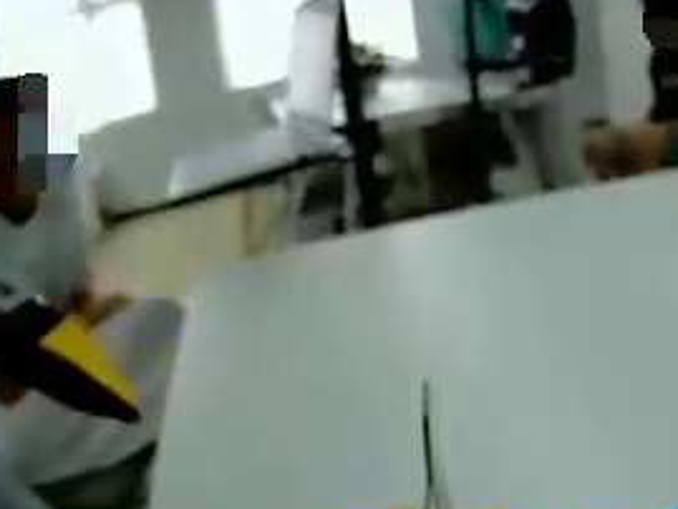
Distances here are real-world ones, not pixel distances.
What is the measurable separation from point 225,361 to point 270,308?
100 mm

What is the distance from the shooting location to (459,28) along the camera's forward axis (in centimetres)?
177.7

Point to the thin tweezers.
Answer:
(429,457)

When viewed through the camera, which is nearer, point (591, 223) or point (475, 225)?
point (591, 223)

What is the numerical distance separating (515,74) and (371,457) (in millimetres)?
2256

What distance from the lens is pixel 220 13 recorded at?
378.8 cm

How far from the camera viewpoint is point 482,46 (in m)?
1.728

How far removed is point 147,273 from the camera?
2.965 meters

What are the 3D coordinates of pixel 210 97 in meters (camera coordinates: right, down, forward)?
(-1.036, -1.213, 3.986)

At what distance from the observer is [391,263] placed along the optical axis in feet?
2.059

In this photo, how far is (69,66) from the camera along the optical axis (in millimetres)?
3750

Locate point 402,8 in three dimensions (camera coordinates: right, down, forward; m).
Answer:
(0.441, -1.948, 3.901)

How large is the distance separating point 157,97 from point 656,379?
4201 mm

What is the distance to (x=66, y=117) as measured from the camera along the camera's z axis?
389.4 cm

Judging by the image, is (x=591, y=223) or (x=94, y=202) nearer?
(x=591, y=223)

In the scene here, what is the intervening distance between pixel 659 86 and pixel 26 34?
4.466 meters

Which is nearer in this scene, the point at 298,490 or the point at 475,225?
the point at 298,490

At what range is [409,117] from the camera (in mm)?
2012
